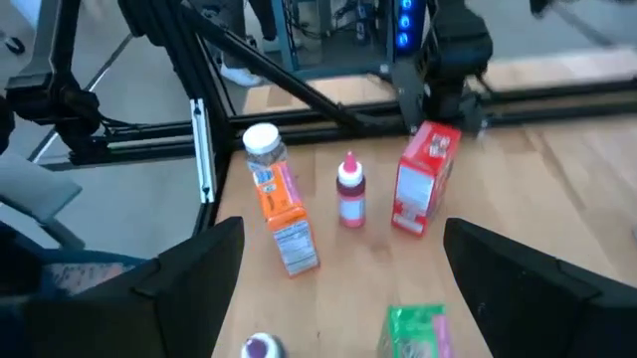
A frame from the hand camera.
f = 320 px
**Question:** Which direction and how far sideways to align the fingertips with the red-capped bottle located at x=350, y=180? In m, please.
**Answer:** right 0.026 metres

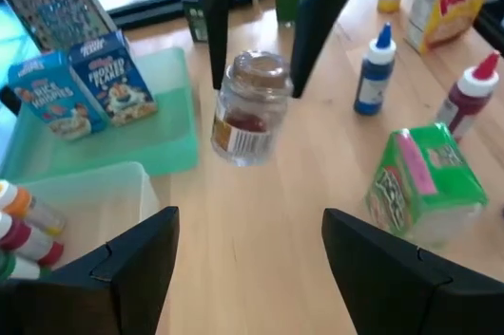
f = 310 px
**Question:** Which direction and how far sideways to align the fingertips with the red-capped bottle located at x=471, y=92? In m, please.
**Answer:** right 0.228 metres

